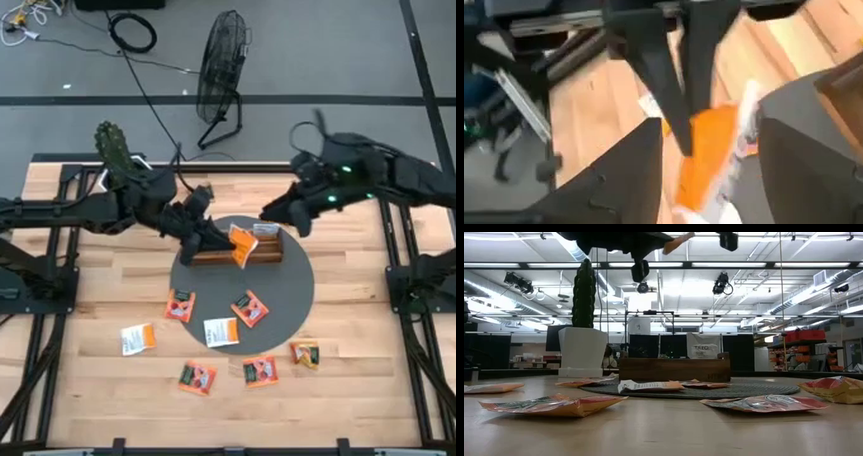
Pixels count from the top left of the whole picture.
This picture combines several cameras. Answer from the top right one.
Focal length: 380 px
From this vantage point, how far off is the sachet seen at (710,154)?
[A] 4.2 centimetres
[B] 36.0 centimetres
[C] 8.6 centimetres
[D] 17.6 centimetres
Answer: [D] 17.6 centimetres
Q: Based on the wrist camera image, which vertical direction must the end effector shift to point directly at the sachet seen at (710,154)?
[A] up
[B] down
Answer: [B] down
